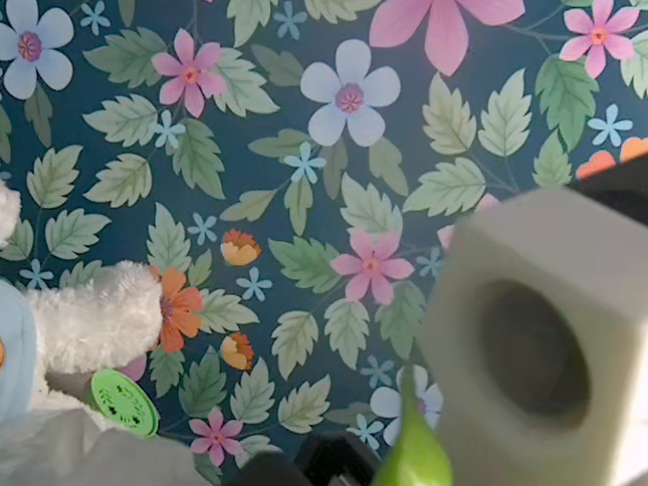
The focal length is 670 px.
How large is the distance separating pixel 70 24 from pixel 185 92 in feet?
0.39

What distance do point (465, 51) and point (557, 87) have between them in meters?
0.09

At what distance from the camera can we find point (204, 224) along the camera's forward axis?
651 mm

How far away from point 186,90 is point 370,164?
181mm

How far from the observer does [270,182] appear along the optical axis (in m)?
0.64

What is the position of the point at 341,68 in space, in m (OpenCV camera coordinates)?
(0.010, -0.143, 0.622)

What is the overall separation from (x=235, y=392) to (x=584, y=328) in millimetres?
632

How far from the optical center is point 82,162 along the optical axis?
2.095ft

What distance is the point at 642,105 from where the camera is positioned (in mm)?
631

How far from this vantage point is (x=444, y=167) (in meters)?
0.64

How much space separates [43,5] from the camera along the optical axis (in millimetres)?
607

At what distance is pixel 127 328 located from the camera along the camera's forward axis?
495mm

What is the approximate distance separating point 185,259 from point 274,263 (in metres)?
0.09

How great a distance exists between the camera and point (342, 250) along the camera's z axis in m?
0.66

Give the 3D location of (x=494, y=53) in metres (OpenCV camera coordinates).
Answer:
(0.142, -0.151, 0.620)

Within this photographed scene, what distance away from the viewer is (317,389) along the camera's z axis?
2.256ft

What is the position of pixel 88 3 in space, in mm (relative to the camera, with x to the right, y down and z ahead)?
(-217, -202, 608)
